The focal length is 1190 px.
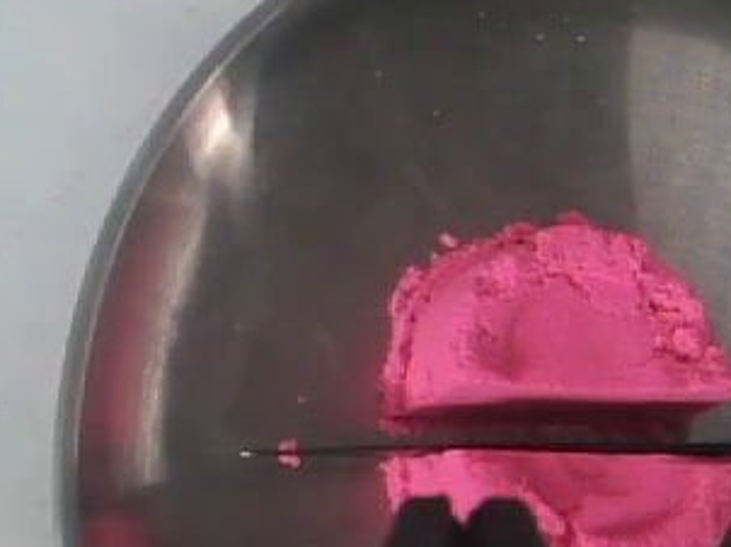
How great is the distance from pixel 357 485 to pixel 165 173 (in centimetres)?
7.1

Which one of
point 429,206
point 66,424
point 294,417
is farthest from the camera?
point 429,206

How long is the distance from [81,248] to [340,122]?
0.059 metres

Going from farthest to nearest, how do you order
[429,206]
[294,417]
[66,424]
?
[429,206]
[294,417]
[66,424]

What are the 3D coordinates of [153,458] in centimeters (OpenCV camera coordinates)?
(-3.9, 3.4, 22.2)

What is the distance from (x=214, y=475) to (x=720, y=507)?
9.8cm

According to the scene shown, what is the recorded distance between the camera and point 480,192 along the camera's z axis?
260mm

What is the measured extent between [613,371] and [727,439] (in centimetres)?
5.0

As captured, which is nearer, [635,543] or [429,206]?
[635,543]

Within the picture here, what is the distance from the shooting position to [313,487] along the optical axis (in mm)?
233

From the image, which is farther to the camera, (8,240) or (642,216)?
(642,216)

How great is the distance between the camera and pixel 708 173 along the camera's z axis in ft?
0.915

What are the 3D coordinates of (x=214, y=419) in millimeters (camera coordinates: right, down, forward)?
(-29, 28, 229)

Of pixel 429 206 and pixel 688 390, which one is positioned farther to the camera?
pixel 429 206

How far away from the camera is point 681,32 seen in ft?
0.935

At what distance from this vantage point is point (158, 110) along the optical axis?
246 millimetres

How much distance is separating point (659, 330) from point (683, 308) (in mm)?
11

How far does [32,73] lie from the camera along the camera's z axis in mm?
241

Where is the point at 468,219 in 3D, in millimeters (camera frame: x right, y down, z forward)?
(22, -12, 258)

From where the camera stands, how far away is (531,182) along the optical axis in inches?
10.42

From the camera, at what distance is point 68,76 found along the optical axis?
0.798 ft

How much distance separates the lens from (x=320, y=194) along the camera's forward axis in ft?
0.814

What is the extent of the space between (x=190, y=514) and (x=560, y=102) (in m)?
0.124
